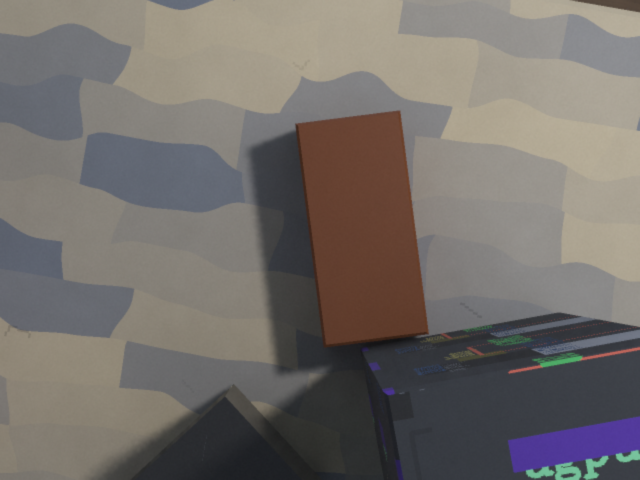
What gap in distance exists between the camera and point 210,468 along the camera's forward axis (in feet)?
1.724

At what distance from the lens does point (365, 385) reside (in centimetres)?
58.2

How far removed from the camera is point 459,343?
50.5cm

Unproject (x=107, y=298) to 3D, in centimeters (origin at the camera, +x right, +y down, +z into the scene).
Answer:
(-6.5, 1.8, 58.2)

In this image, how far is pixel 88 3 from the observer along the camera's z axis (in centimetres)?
58.4

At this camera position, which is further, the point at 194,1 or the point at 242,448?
the point at 194,1

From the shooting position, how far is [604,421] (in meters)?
0.375

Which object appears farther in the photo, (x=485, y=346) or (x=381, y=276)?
(x=381, y=276)

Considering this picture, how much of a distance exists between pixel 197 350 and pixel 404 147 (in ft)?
0.295

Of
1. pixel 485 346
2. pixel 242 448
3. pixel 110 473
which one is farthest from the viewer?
pixel 110 473

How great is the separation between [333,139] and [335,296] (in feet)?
0.150

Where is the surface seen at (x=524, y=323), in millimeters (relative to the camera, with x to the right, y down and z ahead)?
(59, 24, 550)

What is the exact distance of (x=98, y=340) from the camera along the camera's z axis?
582 mm

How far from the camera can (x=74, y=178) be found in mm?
583

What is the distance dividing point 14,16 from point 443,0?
0.430 ft

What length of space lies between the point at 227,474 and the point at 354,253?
0.077 m

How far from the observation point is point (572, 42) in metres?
0.584
